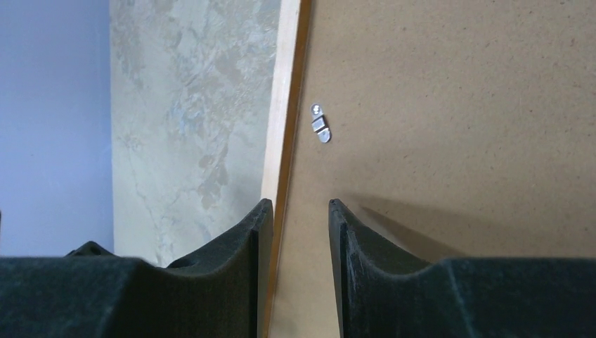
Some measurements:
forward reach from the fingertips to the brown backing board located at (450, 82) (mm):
29
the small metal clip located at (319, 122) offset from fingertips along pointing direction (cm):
5.0
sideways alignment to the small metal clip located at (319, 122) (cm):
right by 1.1
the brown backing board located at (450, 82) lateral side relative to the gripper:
right
